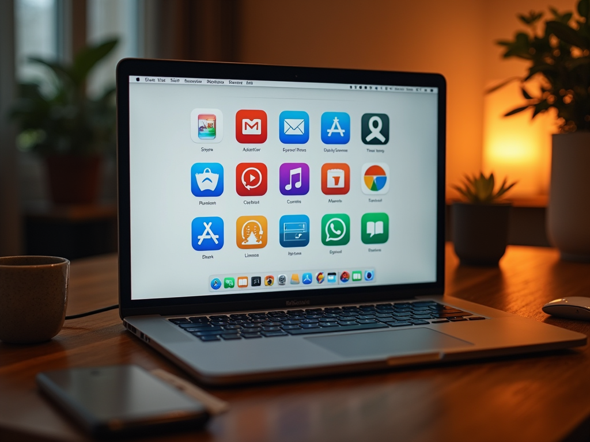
Depth-wise, the black phone or the laptop at pixel (294,225): which comes first?
black phone
What's the spatial distance between the black phone at pixel (121,400) and the surface at (199,137)? Use centimetres. Digits only.
31.6
How far from the camera would you say the laptop keyboard is? Use centimetres. Digits only.
88.4
Say how far the laptop at pixel (294,225) is from the surface at (439,130). Use centimetres. Digits only.
18.9
How far does the surface at (378,267) lie from the point of view of this shot? Use centimetres. Digits only.
98.6
How much is the distance from the laptop keyboard at pixel (320,319) to the surface at (322,204)? Use centimetres. Digits only.
13.4
Depth to the surface at (439,130), please. Use centimetres. Digits only.
101.4
